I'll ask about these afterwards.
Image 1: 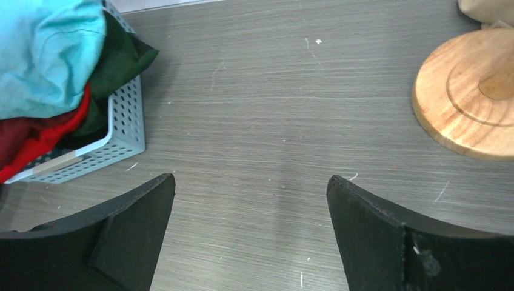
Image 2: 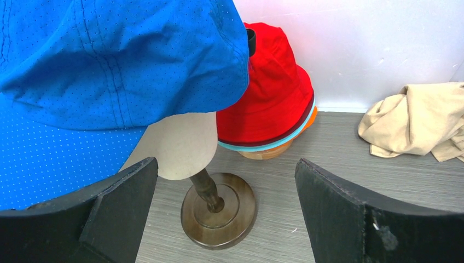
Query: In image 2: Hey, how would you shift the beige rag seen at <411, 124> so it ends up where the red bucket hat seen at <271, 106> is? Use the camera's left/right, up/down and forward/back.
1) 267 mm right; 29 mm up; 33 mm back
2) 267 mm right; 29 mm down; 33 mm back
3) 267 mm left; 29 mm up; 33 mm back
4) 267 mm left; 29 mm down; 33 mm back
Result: 3
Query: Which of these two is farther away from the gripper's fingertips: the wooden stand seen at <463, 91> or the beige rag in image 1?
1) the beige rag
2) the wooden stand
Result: 1
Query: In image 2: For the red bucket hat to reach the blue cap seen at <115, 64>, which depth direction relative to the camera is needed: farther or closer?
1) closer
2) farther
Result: 1
